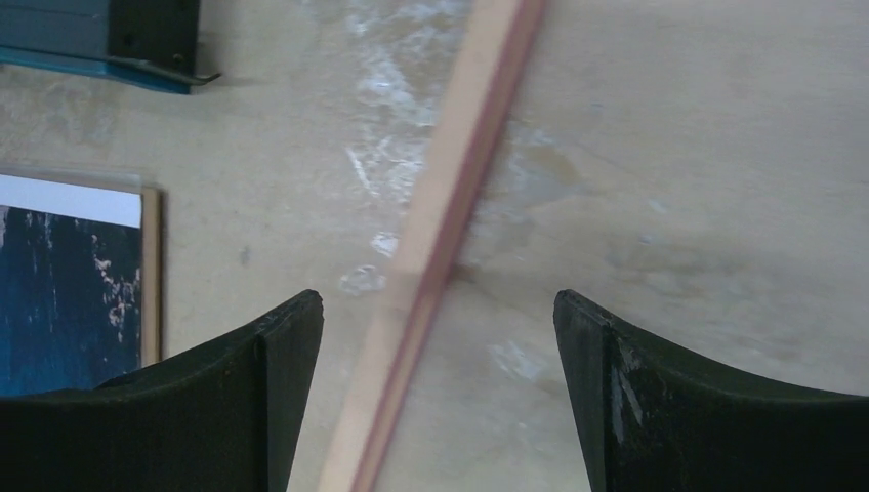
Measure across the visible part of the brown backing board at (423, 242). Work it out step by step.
Actual size: about 2.5 cm
Edges: (402, 235), (455, 254)
Size in the image = sqrt((455 - 402)^2 + (254 - 235)^2) = 56 px
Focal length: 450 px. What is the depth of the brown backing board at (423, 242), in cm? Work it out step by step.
Distance from the camera = focal length * actual size / size in the image = 450 * 2.5 / 56 = 20.1 cm
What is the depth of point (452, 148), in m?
0.185
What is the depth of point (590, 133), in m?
0.171
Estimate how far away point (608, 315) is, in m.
0.117
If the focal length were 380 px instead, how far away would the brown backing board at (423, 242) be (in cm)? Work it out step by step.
Distance from the camera = focal length * actual size / size in the image = 380 * 2.5 / 56 = 17.0 cm
